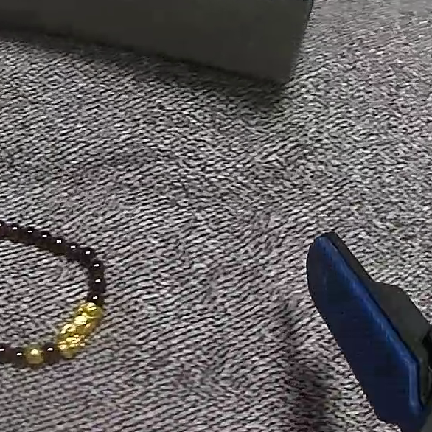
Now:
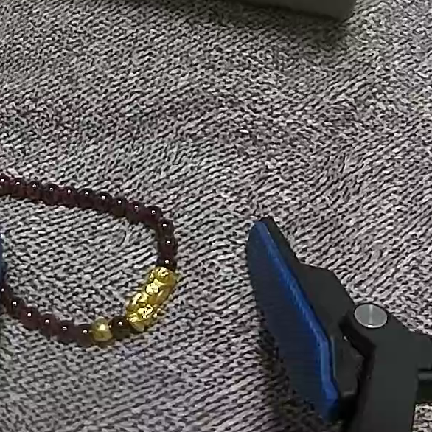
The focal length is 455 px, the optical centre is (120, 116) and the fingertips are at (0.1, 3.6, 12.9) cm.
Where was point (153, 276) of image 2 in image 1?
[81, 310]
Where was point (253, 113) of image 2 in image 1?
[188, 168]
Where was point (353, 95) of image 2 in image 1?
[284, 155]
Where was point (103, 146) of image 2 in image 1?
[49, 189]
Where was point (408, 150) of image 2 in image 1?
[334, 209]
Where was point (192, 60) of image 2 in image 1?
[135, 116]
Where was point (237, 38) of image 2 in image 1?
[178, 97]
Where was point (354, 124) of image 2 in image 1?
[282, 183]
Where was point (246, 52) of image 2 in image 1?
[186, 111]
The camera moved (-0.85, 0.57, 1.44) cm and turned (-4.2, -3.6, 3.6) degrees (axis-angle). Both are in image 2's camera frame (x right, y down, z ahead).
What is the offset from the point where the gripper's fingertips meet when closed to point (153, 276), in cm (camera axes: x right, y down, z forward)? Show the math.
Match in image 1: (81, 310)
Lens distortion: too large to triangulate
Estimated depth ≈ 11.6 cm
Right of the camera ≈ 0.9 cm
Down from the camera ≈ 4.3 cm
Offset = (right, down, depth) - fingertips = (0.9, 4.3, 11.6) - (0.1, 3.6, 12.9) = (0.8, 0.7, -1.3) cm
Between the fingers? yes
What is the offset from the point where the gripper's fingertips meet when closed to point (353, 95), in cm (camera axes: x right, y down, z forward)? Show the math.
Match in image 1: (284, 155)
Lens distortion: too large to triangulate
Estimated depth ≈ 13.6 cm
Right of the camera ≈ 7.7 cm
Down from the camera ≈ -0.7 cm
Offset = (right, down, depth) - fingertips = (7.7, -0.7, 13.6) - (0.1, 3.6, 12.9) = (7.6, -4.3, 0.7) cm
Between the fingers? no
